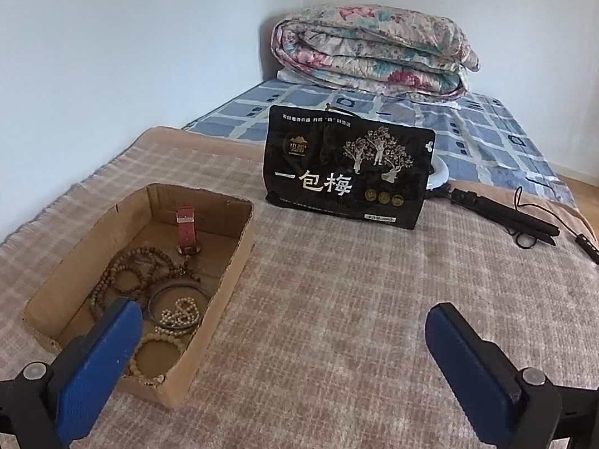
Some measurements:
Operator: Does the black snack bag at 328,161 have a width larger than 7.7 cm?
Robot: Yes
Operator: To reach the black snack bag at 328,161, which way would the shallow cardboard box at 143,218 need to slide across the image, right or left?
Robot: right
